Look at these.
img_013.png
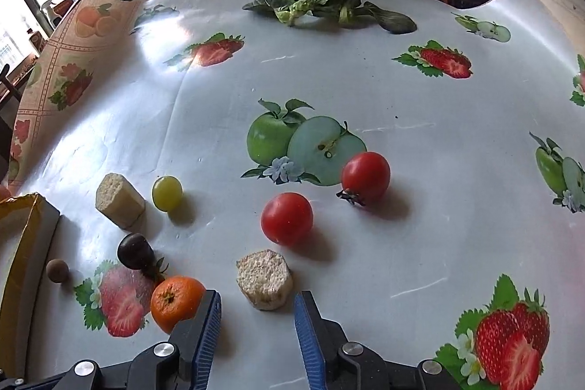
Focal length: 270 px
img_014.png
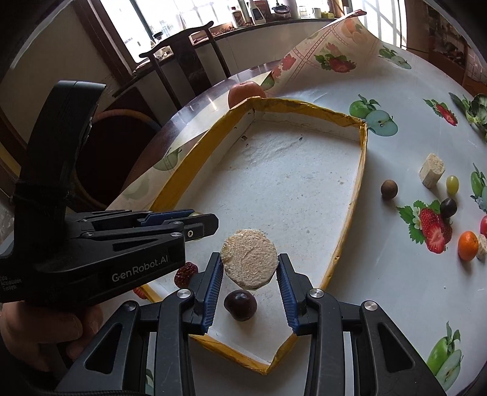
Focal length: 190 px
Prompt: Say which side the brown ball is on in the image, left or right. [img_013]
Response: Left.

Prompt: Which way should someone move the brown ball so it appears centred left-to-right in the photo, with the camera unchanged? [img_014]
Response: Left.

